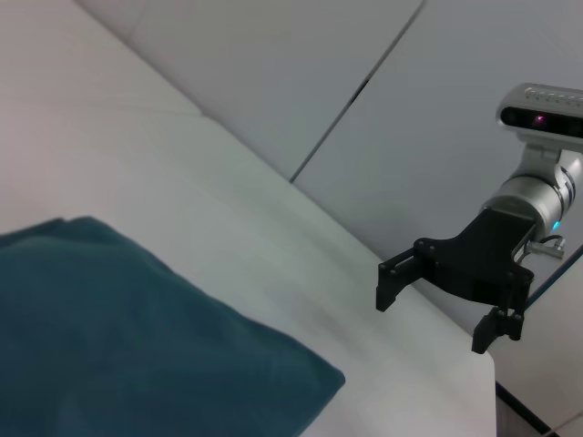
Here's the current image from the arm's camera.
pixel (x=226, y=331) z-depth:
42.4 centimeters
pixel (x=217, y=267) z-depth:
50.3 centimeters
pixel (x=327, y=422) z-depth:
41.4 centimeters
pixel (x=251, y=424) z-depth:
35.8 centimeters
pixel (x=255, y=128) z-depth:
87.8 centimeters
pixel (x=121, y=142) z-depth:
60.1 centimeters
